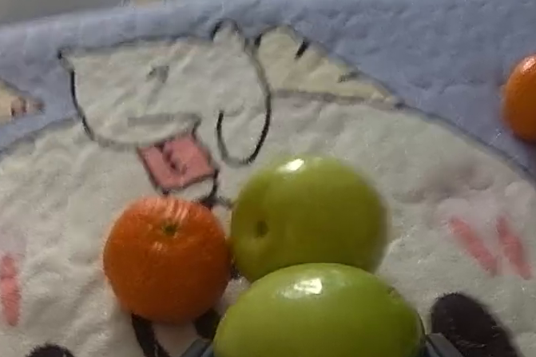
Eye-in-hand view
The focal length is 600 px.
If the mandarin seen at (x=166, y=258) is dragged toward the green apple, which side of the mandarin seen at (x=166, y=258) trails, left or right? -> left
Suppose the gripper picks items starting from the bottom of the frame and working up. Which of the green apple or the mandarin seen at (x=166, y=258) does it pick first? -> the green apple
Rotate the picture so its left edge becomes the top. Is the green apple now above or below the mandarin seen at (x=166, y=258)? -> below
